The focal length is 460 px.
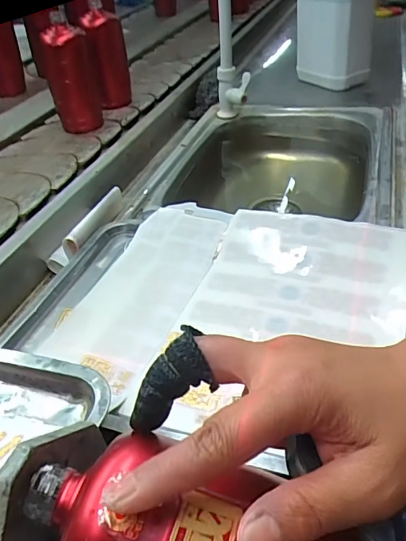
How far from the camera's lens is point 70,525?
204 mm

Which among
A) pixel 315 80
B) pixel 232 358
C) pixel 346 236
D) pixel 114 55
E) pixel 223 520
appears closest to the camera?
pixel 223 520

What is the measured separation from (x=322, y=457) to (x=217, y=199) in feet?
2.777

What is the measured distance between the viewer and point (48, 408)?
33.7cm

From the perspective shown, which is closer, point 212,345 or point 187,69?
point 212,345

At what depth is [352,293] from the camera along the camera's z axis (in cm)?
45.3

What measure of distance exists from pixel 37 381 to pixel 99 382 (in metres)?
0.054

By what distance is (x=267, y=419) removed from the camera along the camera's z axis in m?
0.181

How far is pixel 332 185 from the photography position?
85.0 centimetres

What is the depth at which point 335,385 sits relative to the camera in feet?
0.614

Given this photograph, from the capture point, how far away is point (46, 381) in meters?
0.347

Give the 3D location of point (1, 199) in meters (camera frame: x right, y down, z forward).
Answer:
(-0.291, -0.102, 0.661)

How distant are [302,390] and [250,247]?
352mm

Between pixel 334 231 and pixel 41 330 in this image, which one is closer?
pixel 41 330

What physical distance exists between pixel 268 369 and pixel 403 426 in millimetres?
58

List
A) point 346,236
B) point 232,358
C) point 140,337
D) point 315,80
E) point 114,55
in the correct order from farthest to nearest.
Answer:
1. point 315,80
2. point 114,55
3. point 346,236
4. point 140,337
5. point 232,358

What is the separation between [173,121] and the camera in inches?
36.88

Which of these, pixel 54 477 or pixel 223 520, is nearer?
pixel 223 520

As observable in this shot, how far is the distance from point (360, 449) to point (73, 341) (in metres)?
0.325

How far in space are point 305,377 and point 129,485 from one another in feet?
0.266

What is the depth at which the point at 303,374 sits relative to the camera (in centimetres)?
18.8

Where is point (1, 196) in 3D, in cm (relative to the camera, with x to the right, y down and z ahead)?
(-29.3, -10.8, 66.7)

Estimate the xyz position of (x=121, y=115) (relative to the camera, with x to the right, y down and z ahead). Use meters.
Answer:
(-0.160, -0.304, 0.891)
